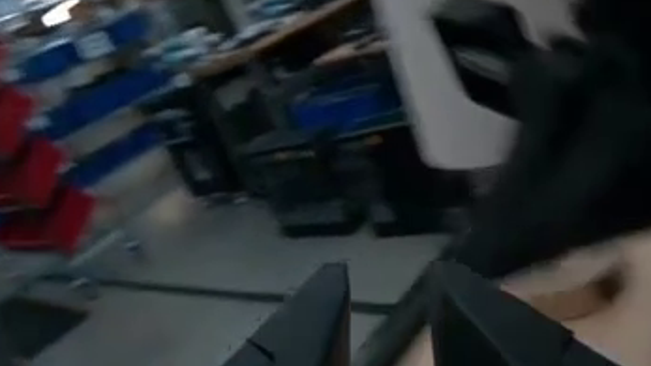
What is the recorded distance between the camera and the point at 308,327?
0.08 metres

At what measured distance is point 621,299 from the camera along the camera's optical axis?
55.7 cm

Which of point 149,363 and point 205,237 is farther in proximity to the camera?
point 205,237

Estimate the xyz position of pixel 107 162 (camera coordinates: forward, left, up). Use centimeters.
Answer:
(479.5, 172.1, 16.3)

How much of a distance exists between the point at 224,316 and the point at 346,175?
90.2cm

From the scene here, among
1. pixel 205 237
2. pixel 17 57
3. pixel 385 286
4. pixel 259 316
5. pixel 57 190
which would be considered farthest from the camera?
pixel 17 57

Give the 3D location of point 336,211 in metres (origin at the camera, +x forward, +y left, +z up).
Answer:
(3.111, -0.057, -0.144)

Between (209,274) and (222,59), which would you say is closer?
(209,274)

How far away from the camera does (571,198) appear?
0.609ft

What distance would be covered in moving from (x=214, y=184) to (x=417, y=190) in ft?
6.88

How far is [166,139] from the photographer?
4.45m

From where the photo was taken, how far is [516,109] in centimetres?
20.9

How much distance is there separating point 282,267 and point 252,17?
2101 millimetres

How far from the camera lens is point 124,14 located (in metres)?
4.99

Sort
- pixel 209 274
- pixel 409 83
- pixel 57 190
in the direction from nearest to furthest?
pixel 409 83 → pixel 209 274 → pixel 57 190

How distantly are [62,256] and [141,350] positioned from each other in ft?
3.56

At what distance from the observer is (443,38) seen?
261 millimetres

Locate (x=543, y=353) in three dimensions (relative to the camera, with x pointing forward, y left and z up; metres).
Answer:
(0.069, -0.025, -0.020)

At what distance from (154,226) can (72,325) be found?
124.1cm

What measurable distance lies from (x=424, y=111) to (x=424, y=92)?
18mm

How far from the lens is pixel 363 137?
2757mm

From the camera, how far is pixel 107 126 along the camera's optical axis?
480.9 centimetres

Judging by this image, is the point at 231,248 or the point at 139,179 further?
the point at 139,179
